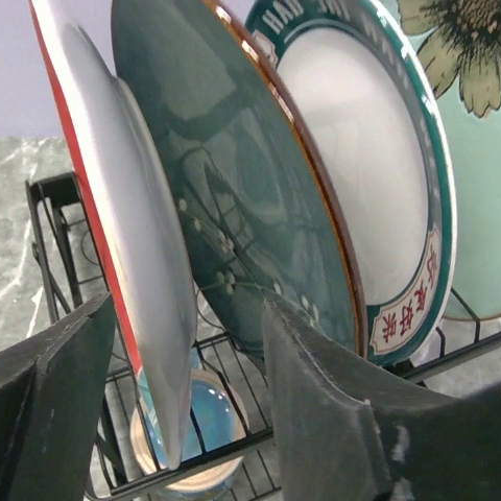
Operator: From the fingertips, how far forward (along the gripper axis) is the dish rack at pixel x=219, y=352? (in cm) Digits only.
Robot: 15.3
Operator: What is the fingertip distance to the flower at pixel x=493, y=36? (in cm) Digits only.
Robot: 18.1
Operator: Find the left/right offset of the dish rack relative to the tips of the gripper. (in cm) Digits only. Positive means right.
Robot: 2.2
